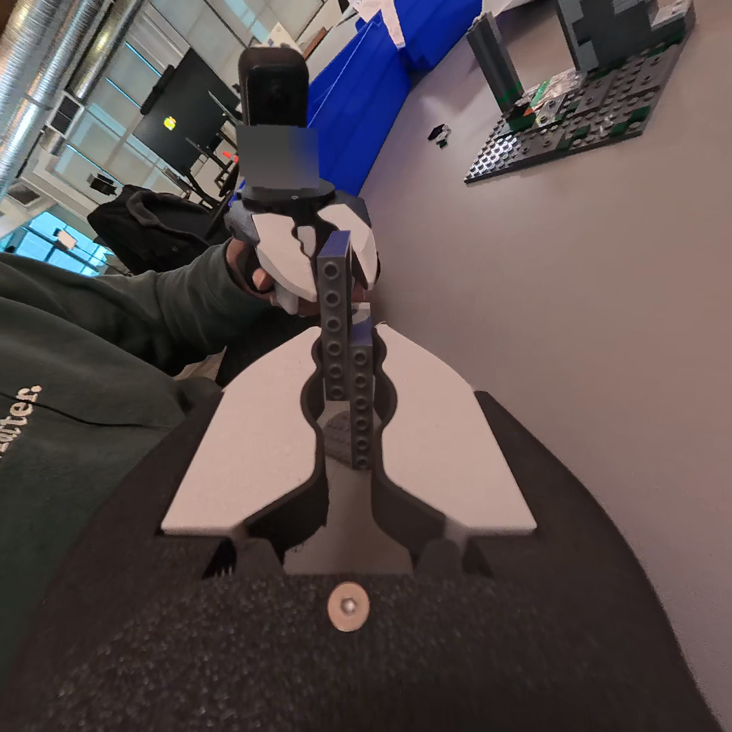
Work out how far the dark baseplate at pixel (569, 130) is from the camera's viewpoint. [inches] About 10.0 inches.
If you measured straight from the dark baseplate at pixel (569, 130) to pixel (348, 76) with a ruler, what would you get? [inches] About 13.0 inches.
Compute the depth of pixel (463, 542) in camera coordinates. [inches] About 2.5 inches.
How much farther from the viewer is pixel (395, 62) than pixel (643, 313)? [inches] About 13.7 inches.
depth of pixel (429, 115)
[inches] About 17.9 inches.
